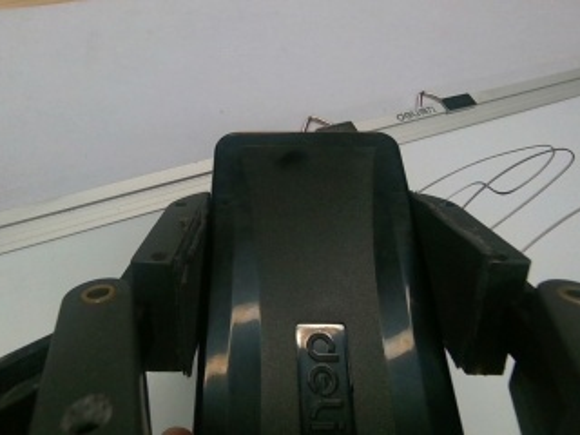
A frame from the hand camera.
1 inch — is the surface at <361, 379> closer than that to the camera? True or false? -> false
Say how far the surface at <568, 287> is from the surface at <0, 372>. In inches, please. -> about 3.7 inches
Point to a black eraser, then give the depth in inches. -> <301, 272>, 3.2 inches
